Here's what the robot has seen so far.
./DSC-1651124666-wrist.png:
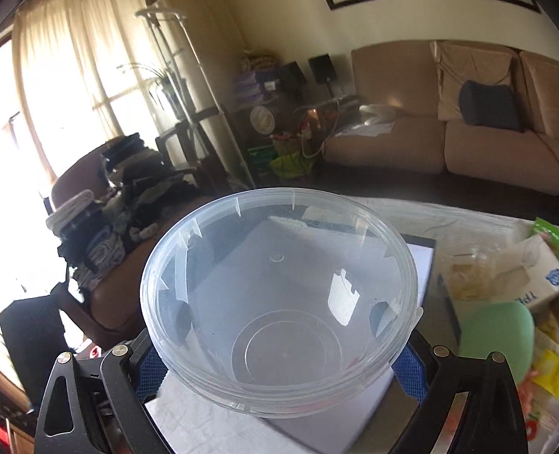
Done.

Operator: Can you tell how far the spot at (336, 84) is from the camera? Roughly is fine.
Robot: Depth: 60in.
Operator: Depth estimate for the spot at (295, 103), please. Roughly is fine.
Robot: 66in or so.
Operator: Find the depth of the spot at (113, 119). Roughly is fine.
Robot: The depth is 43in.
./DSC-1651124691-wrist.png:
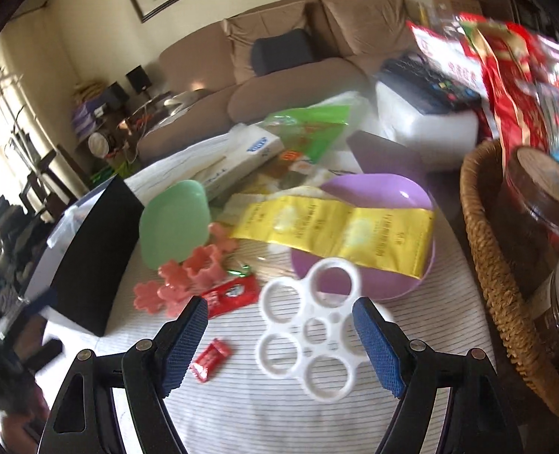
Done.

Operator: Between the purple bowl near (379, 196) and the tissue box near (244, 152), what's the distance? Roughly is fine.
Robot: Estimated: 10in.
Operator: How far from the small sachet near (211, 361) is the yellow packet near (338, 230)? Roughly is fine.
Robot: It's about 7in.
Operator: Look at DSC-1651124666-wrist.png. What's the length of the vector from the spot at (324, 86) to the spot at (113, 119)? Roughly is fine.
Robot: roughly 61in
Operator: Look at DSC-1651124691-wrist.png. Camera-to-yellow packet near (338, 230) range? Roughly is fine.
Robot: Looks like 8in.
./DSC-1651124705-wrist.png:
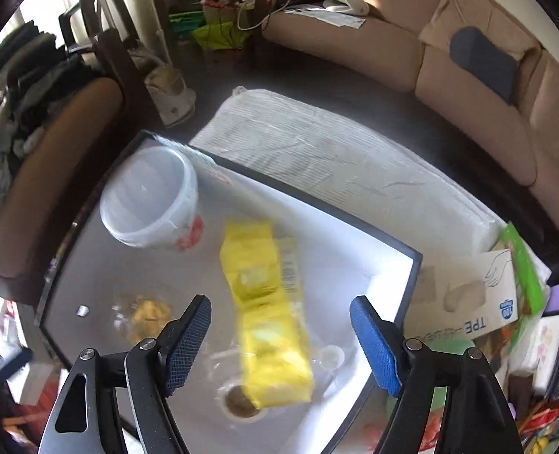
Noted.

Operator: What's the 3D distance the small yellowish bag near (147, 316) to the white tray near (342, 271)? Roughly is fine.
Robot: The distance is about 11in.
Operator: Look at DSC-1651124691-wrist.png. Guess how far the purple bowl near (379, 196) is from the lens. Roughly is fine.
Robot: The camera is 9in from the purple bowl near (379, 196).
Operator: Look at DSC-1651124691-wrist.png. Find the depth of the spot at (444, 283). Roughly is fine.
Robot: Estimated at 7in.
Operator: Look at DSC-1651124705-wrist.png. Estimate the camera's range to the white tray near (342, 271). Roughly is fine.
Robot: About 11in from the camera.
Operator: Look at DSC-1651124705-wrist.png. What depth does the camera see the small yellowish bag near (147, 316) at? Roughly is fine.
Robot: About 10in.
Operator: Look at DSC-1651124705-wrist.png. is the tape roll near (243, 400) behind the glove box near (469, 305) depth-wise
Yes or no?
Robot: No.
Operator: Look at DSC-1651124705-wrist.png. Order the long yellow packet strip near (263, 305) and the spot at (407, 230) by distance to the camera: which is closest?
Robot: The long yellow packet strip near (263, 305).
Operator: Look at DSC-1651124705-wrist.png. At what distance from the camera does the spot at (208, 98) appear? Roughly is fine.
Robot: 39in or so.
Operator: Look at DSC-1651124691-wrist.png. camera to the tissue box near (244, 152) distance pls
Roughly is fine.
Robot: Roughly 15in.
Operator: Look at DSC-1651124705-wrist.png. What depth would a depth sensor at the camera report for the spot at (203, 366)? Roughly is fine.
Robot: Its depth is about 10in.
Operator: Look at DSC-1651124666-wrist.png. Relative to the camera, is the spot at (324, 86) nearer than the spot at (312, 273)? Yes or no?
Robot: No.
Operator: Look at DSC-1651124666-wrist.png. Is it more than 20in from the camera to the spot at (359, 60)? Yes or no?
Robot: Yes.
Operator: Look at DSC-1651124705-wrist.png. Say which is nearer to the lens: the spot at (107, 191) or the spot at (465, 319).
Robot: Looks like the spot at (107, 191).
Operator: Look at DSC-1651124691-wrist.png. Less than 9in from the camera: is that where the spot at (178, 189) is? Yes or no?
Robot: No.
